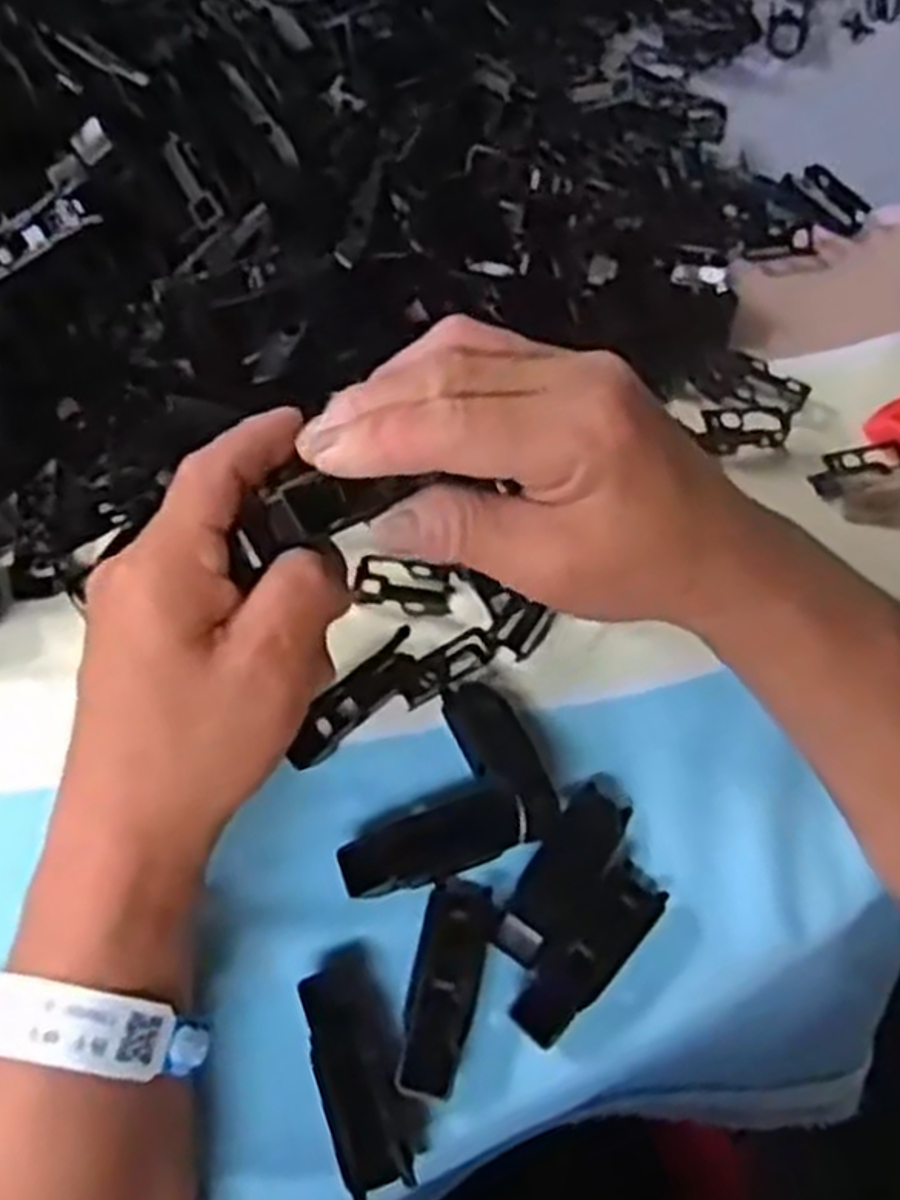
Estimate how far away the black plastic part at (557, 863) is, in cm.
39.5
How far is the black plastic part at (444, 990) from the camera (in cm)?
37.2
